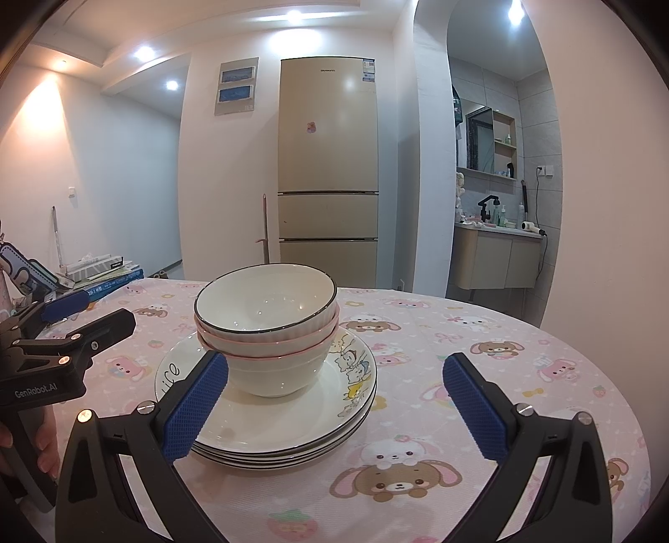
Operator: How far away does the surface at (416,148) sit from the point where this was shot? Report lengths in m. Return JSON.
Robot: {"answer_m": 1.323}
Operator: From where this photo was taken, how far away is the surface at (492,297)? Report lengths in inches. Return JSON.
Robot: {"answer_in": 78.4}
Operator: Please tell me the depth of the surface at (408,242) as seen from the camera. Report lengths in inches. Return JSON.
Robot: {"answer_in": 61.3}
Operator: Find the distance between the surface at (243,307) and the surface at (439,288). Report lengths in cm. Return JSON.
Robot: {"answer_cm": 148.4}
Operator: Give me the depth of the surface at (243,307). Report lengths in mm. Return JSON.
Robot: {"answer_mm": 224}
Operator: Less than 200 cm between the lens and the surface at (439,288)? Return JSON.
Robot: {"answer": true}
